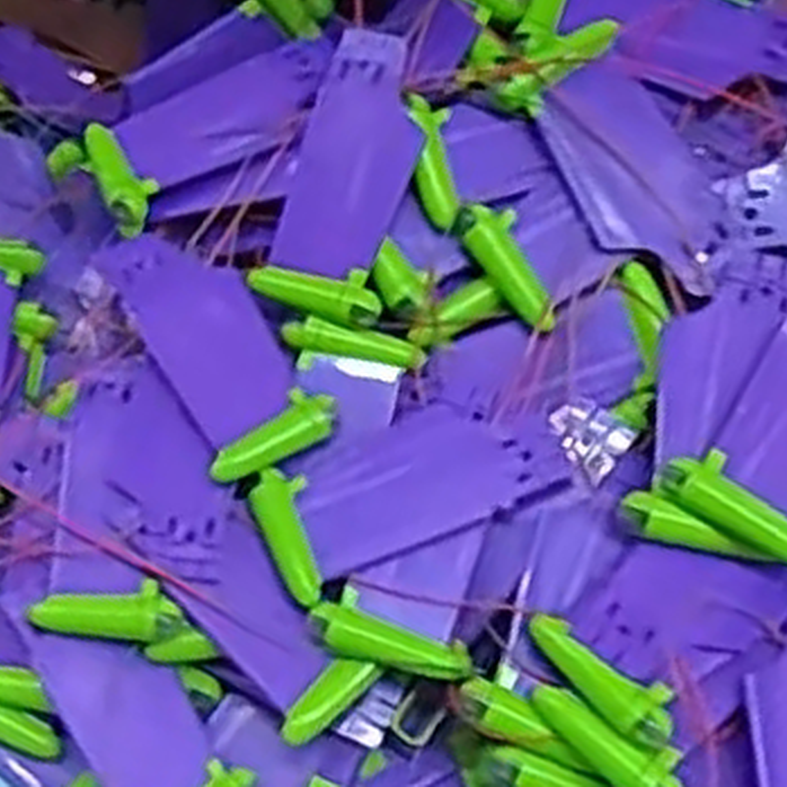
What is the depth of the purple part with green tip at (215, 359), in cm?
39.8
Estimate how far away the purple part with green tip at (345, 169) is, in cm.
39.9
